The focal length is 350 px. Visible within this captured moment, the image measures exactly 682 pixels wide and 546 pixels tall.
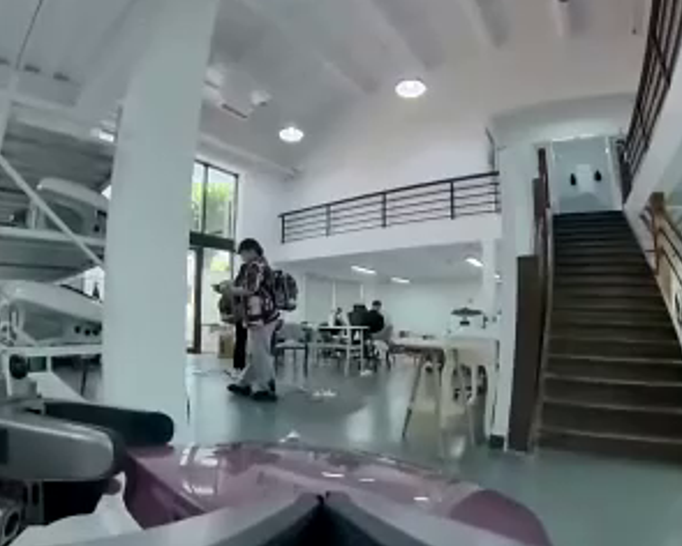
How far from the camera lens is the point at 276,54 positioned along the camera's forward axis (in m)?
6.376

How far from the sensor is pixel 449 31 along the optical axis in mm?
6072

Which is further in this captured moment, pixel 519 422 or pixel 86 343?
pixel 519 422

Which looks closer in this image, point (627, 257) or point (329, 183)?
point (627, 257)

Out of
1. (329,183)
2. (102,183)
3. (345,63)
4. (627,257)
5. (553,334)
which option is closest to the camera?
(102,183)

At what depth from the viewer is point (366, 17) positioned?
5.686 metres

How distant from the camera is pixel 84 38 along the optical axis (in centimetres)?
175.5

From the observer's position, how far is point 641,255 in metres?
3.601

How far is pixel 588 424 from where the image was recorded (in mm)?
2029

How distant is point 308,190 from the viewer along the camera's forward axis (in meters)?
8.668

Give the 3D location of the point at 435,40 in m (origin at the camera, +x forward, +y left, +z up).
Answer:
(6.313, -1.862, 4.617)

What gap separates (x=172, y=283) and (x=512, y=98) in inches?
287.74

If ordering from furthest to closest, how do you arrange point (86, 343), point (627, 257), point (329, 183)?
point (329, 183)
point (627, 257)
point (86, 343)

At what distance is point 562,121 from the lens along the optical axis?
6.236 meters

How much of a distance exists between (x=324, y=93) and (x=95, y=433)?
8.661m

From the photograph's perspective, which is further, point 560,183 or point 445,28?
point 560,183

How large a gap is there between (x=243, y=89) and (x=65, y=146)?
631.6 centimetres

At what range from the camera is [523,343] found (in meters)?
2.120

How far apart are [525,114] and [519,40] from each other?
1.562 meters

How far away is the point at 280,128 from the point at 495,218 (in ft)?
18.129

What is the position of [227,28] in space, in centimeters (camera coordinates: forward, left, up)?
(557.9, 195.8, 442.8)

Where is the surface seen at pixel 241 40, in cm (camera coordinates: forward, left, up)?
(590.6, 178.8, 437.8)

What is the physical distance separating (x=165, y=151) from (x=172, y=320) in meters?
0.644
